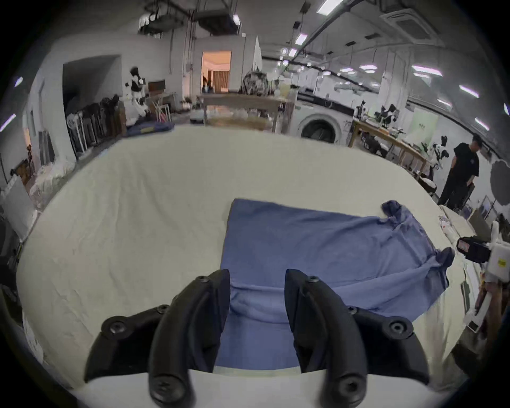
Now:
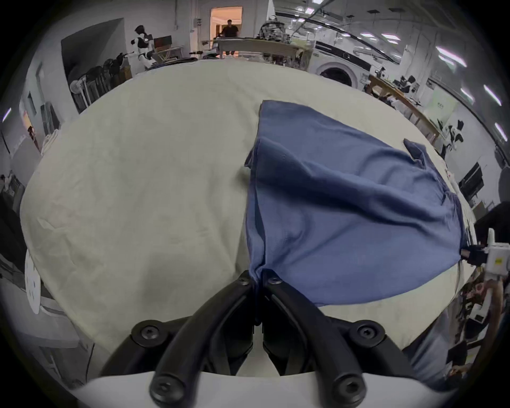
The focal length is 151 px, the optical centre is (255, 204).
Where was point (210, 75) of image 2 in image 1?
[168, 179]
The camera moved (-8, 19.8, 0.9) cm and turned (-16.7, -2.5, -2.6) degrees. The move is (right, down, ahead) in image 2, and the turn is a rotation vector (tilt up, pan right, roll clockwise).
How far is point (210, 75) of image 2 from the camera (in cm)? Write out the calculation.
Same point in image 1: (168, 179)
Lens distortion: too large to triangulate
Depth by eye ≈ 32.5 cm
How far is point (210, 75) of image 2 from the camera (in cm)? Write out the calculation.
Same point in image 1: (168, 179)
Lens distortion: too large to triangulate
Depth by eye ≈ 32.6 cm
